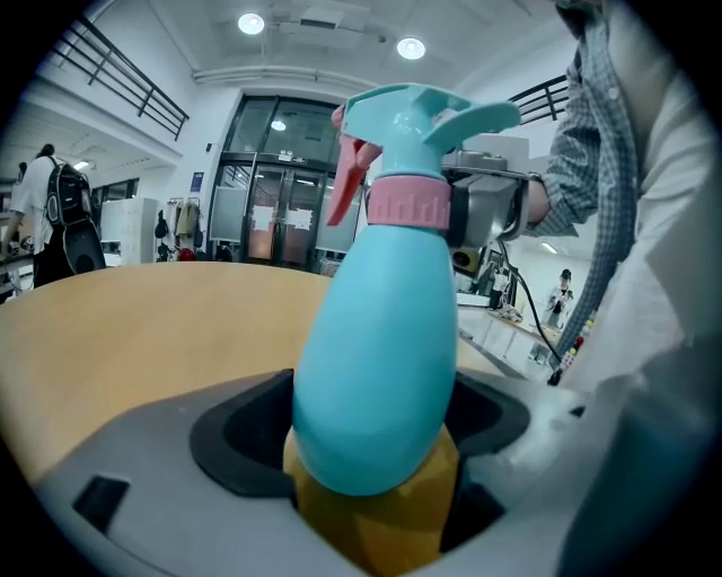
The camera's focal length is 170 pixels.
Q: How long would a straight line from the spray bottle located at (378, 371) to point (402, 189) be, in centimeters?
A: 7.0 centimetres
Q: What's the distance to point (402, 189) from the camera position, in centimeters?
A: 6.1 centimetres
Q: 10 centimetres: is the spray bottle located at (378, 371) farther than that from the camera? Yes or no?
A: No
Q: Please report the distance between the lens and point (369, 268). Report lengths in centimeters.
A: 6.5 centimetres
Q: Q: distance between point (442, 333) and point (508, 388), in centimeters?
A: 4.2 centimetres
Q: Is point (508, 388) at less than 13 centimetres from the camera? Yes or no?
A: Yes
